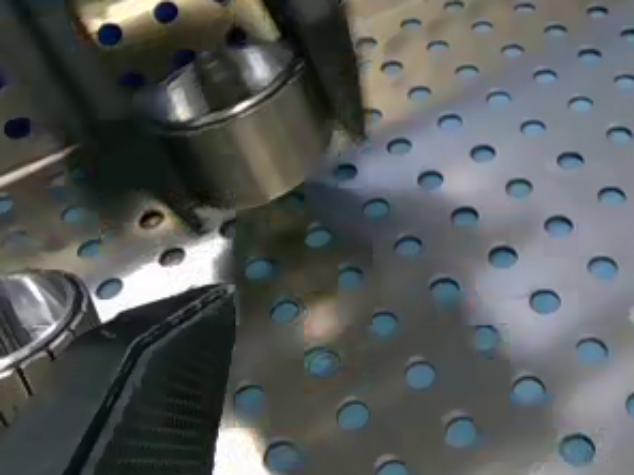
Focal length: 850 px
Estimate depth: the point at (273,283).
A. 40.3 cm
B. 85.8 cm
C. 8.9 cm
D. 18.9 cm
D
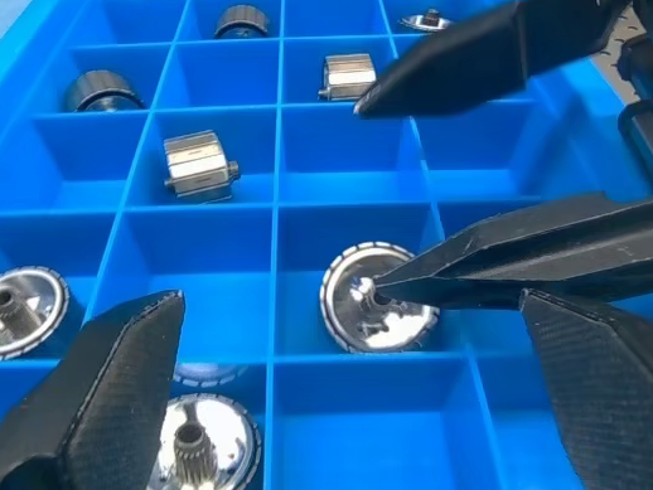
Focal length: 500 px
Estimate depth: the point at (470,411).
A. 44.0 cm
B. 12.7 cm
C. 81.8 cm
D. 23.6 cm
B
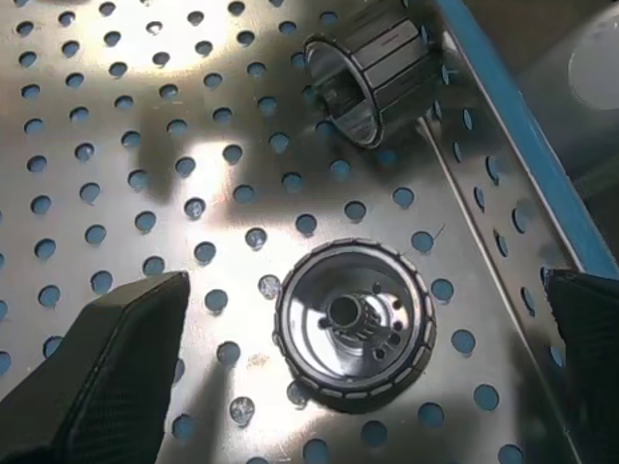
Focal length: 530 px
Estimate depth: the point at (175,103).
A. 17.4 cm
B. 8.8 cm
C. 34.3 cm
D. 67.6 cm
A
